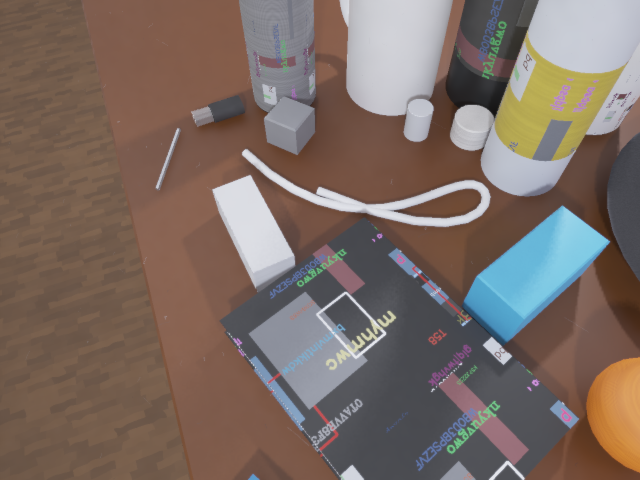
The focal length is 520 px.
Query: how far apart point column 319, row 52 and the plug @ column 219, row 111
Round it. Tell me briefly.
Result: I'd say 12 cm.
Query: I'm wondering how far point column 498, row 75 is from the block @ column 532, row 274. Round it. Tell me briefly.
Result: Around 17 cm.
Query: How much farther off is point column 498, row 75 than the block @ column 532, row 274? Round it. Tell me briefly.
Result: 9 cm behind.
